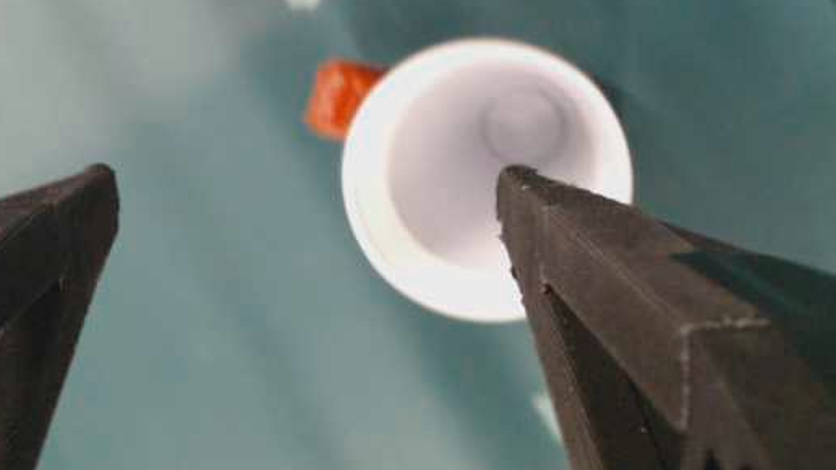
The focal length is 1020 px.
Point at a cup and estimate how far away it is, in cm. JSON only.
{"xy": [473, 107], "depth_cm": 35.0}
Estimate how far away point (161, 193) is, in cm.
40.2
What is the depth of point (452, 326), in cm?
38.1
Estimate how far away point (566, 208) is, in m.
0.100
